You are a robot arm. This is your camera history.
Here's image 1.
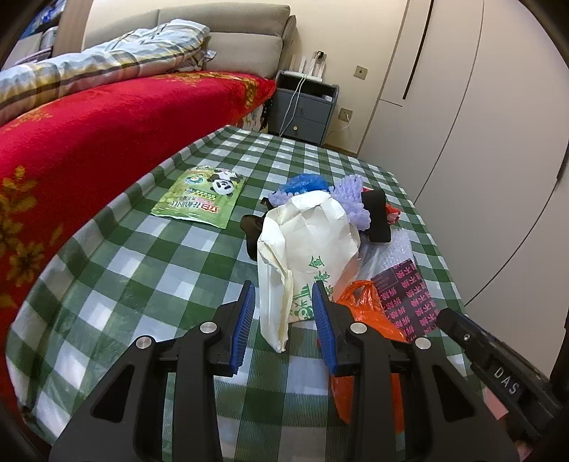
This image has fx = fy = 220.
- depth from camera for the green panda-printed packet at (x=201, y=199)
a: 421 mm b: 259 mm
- b: 259 mm
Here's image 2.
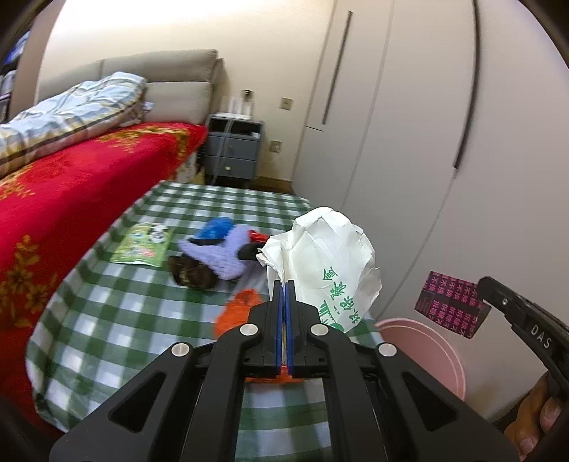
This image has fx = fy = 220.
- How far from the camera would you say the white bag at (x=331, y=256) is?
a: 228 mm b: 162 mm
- b: 162 mm
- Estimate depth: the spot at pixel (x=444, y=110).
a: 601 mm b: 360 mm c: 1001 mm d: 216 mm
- b: 360 mm
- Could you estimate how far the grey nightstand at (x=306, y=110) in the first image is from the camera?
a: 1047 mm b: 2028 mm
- a: 1047 mm
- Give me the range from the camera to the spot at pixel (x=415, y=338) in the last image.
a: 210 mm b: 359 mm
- b: 359 mm
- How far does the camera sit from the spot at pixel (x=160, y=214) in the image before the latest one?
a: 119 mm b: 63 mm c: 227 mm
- c: 227 mm
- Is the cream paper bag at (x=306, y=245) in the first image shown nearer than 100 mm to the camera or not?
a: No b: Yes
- a: No
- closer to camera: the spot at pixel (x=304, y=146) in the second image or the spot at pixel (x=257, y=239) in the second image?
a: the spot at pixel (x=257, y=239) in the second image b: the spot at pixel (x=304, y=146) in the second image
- a: the spot at pixel (x=257, y=239) in the second image
